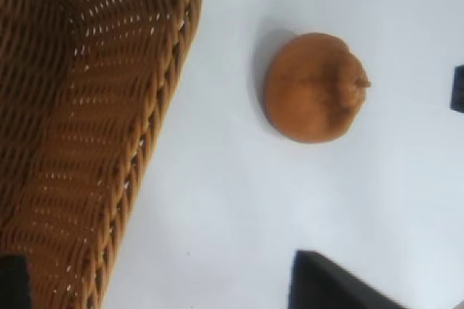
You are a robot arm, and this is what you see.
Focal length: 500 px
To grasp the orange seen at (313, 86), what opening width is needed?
3.2 inches or so.
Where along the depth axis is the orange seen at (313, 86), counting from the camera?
Close to 15.1 inches.
